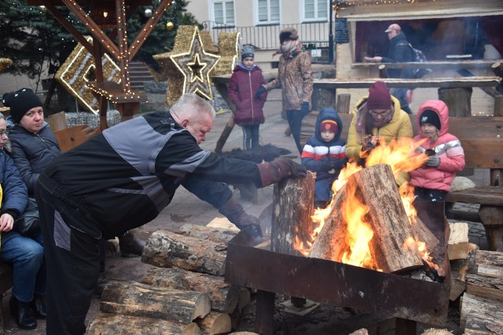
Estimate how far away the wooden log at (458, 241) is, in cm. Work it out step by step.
Edges: (458, 222), (458, 259)
True size ≈ 31.2 cm
Apparent size = 259 − 222 = 37 px
Focal length ≈ 530 px
Distance = focal length × true size ÷ apparent size = 530 × 31.2 ÷ 37 = 446.9 cm
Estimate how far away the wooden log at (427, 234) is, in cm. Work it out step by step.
Edges: (413, 221), (436, 248)
True size ≈ 25.0 cm
Apparent size = √((436 − 413)² + (248 − 221)²) = 35 px
Distance = focal length × true size ÷ apparent size = 530 × 25.0 ÷ 35 = 378.6 cm
